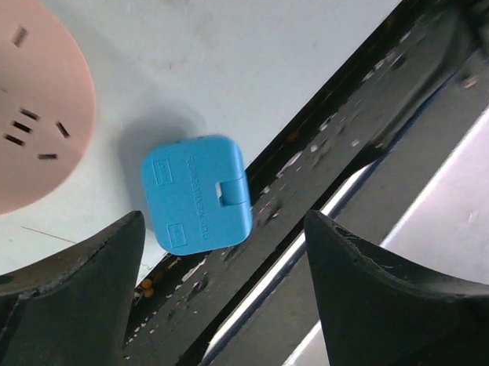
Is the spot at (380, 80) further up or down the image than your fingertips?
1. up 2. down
1
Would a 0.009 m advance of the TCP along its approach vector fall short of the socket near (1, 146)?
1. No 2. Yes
2
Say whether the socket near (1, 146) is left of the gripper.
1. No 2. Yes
2
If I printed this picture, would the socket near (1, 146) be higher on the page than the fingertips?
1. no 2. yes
2
